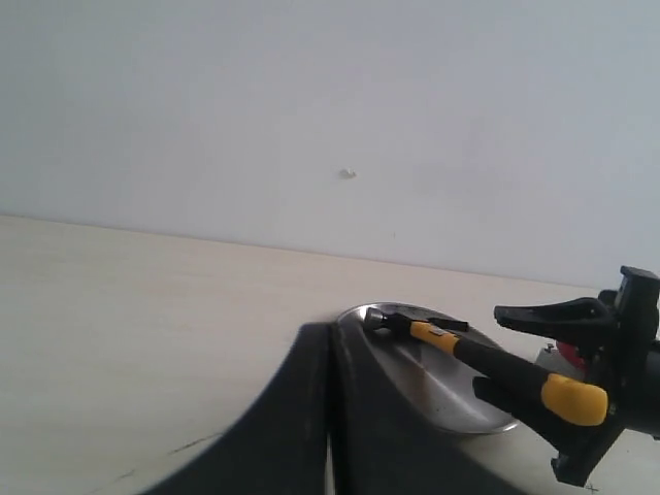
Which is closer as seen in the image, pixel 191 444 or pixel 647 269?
pixel 191 444

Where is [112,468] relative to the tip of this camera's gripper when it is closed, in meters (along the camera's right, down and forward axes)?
(-0.143, 0.128, 0.217)

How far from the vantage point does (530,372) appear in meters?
0.309

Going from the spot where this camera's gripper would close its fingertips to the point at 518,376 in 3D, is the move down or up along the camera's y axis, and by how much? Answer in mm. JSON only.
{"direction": "down", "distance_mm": 61}

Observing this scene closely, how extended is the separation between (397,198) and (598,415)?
0.464m

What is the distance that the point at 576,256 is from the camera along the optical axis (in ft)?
2.615

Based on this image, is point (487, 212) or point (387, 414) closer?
point (387, 414)

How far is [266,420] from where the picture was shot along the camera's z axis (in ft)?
0.250

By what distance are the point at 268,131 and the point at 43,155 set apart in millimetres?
272

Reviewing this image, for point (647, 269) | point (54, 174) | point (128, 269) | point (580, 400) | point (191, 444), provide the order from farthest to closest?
point (647, 269) → point (54, 174) → point (128, 269) → point (191, 444) → point (580, 400)

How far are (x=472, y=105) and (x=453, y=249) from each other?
8.33 inches

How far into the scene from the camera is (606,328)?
31.0 cm

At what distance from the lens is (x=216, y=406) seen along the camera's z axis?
0.407m

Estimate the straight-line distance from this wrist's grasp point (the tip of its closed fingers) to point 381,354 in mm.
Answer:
415

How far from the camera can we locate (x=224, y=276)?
23.94 inches

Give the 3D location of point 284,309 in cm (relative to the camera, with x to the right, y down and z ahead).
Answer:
(-4.9, 9.5, 56.5)

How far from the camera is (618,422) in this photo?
0.291m

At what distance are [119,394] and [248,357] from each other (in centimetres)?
11.6

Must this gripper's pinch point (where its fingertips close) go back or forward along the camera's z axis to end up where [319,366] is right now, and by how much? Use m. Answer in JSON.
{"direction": "back", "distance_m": 0.026}

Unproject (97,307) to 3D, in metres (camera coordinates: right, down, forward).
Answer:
(-0.225, 0.081, 0.500)

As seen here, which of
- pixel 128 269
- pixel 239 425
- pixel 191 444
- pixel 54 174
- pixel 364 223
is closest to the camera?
pixel 239 425

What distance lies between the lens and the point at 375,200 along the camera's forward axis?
0.708 meters

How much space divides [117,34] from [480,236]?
1.801 feet

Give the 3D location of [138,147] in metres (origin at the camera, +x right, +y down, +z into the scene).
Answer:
(-0.235, -0.095, 0.632)

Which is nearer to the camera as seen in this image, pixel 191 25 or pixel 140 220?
pixel 191 25

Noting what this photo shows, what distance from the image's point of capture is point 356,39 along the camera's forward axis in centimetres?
61.6

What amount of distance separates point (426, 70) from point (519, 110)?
144 mm
